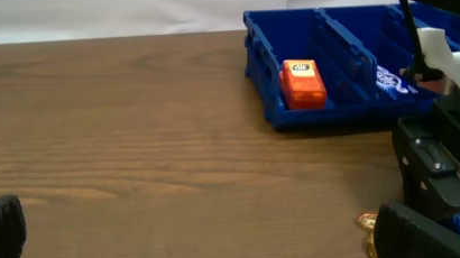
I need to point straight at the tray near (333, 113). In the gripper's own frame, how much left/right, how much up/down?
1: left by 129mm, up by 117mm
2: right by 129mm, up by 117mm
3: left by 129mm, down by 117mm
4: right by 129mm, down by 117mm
4
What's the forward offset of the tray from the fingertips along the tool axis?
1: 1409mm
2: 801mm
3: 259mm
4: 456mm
3
